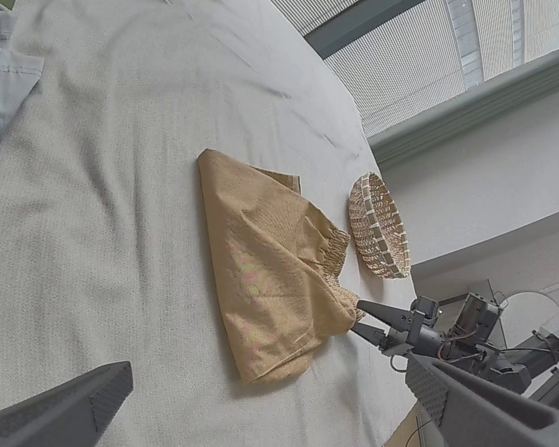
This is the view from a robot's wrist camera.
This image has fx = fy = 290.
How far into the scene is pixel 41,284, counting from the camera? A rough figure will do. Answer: Approx. 6 inches.
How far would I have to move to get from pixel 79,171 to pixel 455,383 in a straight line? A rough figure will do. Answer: Approx. 11 inches.
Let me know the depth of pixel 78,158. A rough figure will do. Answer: Approx. 8 inches.
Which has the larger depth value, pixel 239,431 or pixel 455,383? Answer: Pixel 239,431.
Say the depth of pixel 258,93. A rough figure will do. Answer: Approx. 21 inches.
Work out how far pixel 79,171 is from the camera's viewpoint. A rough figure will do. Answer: Approx. 8 inches.
